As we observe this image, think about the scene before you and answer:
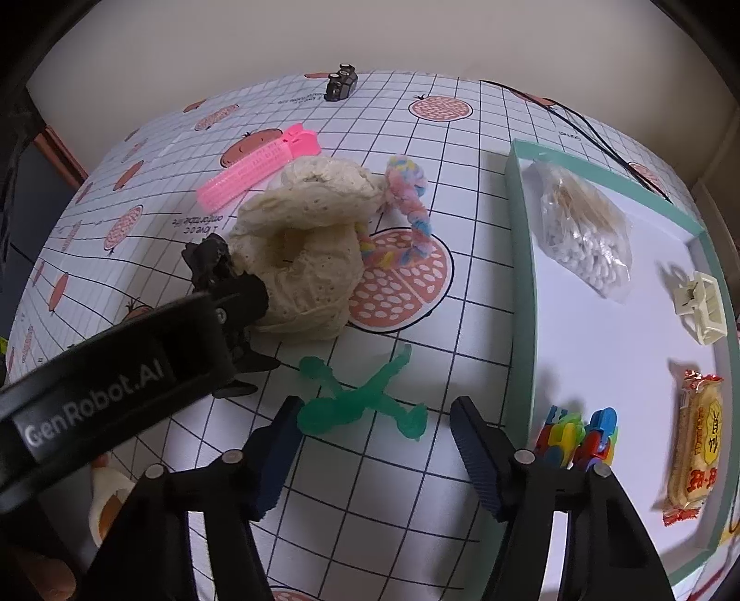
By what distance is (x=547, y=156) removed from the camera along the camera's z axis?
15.1 centimetres

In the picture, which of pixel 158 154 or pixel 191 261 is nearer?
pixel 191 261

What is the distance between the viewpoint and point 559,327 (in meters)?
0.131

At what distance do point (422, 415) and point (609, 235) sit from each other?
0.146m

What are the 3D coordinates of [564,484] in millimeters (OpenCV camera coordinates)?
(56, 46, 60)

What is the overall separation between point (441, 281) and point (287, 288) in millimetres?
81

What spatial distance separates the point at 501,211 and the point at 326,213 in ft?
0.392

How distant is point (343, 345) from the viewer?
142mm

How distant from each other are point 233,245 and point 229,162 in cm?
15.6

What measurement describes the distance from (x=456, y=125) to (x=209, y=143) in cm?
28.4

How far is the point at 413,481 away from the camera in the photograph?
115mm

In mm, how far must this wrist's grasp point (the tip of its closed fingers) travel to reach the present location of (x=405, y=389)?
15

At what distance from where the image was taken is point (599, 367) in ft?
0.394

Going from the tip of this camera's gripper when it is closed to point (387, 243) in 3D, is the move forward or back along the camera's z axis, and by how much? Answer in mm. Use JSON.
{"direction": "forward", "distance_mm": 33}

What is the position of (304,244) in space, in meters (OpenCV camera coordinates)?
(-0.035, -0.040, 0.132)

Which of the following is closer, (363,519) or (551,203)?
(363,519)

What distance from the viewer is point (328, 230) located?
0.130 metres

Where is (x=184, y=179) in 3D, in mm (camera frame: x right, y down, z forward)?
(-208, -160, 227)

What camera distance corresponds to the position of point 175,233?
19.3 centimetres

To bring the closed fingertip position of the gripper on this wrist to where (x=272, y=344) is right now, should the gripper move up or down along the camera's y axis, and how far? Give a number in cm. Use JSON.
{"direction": "up", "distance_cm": 2.7}

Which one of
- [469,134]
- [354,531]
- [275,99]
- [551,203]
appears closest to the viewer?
[354,531]

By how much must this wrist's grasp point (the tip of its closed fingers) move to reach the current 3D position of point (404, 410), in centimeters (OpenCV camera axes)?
(1.2, 0.2, -0.4)

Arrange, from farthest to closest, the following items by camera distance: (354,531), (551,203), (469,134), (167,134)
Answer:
(167,134)
(469,134)
(551,203)
(354,531)

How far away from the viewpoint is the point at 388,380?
131mm

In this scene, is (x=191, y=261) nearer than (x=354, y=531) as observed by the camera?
No

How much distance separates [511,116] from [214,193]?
0.979ft

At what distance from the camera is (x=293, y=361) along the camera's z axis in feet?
0.464
